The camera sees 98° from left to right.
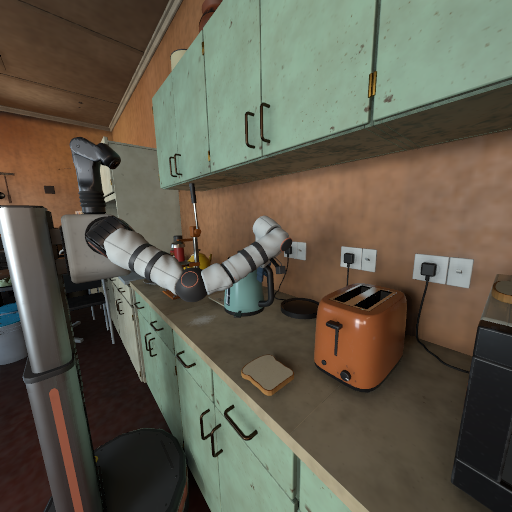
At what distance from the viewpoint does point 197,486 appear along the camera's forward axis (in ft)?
3.466

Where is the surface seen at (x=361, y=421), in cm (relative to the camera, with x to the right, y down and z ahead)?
(21.2, 33.3, 44.4)

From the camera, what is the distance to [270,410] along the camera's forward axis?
474 millimetres

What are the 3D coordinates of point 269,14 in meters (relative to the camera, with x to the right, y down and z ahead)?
(0.039, -0.690, 0.631)

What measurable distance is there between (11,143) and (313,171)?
451.1 cm

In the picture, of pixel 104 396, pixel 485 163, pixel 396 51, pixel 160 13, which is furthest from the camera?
pixel 160 13

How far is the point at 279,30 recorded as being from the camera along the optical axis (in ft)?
2.010

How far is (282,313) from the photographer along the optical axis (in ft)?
3.071

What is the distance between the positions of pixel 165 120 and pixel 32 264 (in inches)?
43.22

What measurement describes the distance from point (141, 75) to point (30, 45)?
0.892 meters

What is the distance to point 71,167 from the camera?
11.797 ft

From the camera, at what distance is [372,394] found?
510 millimetres

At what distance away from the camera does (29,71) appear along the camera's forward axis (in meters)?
2.342

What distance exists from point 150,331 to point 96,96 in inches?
129.20

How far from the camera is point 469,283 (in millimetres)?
614

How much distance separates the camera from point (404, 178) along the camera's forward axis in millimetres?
704

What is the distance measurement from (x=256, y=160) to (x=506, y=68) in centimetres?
58.4

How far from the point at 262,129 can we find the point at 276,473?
0.897 m

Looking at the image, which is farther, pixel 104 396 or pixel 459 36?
pixel 104 396

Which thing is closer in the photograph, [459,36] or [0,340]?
[459,36]

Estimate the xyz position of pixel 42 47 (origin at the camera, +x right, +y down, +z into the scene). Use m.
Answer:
(-1.954, -1.908, 2.019)

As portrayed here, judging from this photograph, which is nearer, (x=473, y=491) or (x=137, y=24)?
(x=473, y=491)

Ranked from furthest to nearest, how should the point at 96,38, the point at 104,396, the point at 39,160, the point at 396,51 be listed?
the point at 39,160 → the point at 96,38 → the point at 104,396 → the point at 396,51
